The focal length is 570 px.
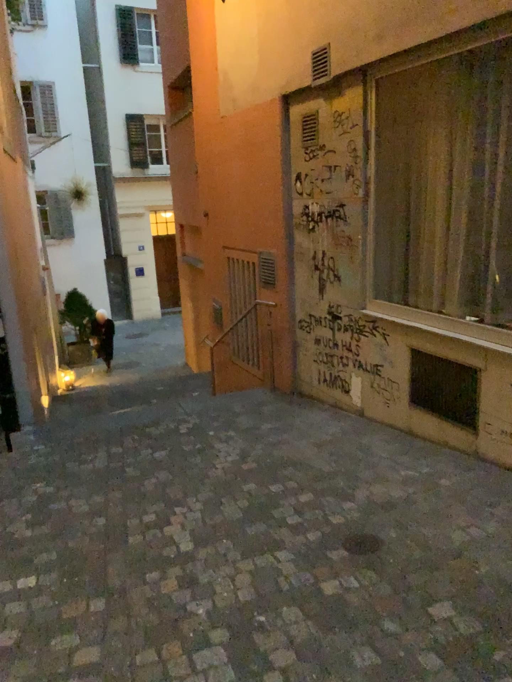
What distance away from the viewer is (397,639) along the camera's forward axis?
6.31 feet

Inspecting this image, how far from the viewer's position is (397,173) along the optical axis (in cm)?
400

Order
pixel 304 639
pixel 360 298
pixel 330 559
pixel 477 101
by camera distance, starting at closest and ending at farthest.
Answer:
pixel 304 639 < pixel 330 559 < pixel 477 101 < pixel 360 298

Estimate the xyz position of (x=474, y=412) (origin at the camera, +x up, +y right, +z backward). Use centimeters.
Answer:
(-46, 128, -330)

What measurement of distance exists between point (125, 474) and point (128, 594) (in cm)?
135

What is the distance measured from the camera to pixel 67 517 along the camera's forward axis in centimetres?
310

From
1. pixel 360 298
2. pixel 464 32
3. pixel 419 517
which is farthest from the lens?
pixel 360 298

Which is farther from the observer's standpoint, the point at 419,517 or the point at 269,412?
the point at 269,412

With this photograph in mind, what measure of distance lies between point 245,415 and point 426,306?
68.0 inches

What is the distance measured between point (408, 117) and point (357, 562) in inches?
113

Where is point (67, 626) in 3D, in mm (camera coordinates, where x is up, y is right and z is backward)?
(-1118, -719, -2170)

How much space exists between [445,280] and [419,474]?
1.31m

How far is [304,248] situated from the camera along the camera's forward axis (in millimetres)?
4797

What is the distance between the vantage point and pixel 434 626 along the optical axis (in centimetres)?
197

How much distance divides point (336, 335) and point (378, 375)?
56 centimetres

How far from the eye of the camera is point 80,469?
379 cm

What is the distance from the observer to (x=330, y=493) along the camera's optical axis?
3.11 metres

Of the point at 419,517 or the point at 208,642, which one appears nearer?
the point at 208,642

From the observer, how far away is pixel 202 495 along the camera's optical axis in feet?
10.6

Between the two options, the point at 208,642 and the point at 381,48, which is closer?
the point at 208,642

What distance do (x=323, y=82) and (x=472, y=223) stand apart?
1.57 meters

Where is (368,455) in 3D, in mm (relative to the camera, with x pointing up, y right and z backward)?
(-771, 714, -3588)

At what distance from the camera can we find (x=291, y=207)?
4887 millimetres
